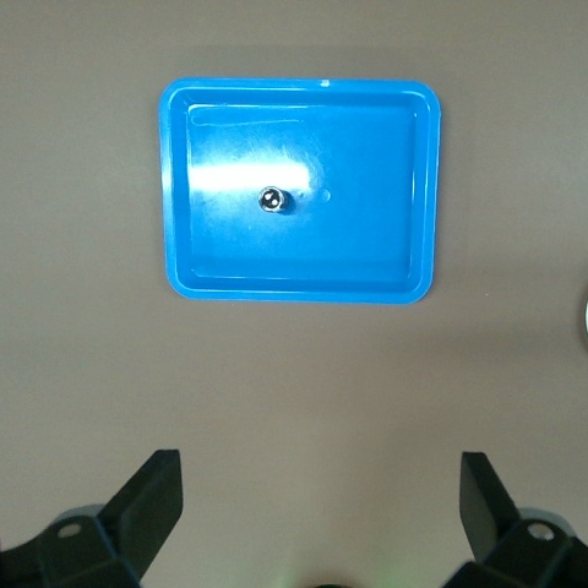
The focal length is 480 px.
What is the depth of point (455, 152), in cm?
58.8
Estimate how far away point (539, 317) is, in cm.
62.7
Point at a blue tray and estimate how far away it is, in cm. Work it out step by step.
Pixel: (299, 183)
Edge pixels: (163, 187), (434, 193)
Size in the image = sqrt((434 - 163)**2 + (193 - 187)**2) = 271 px
Physical size ~ 33.1 cm
Distance from the camera = focal length * physical size / size in the image = 480 * 33.1 / 271 = 58.6 cm
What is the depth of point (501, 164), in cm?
59.1
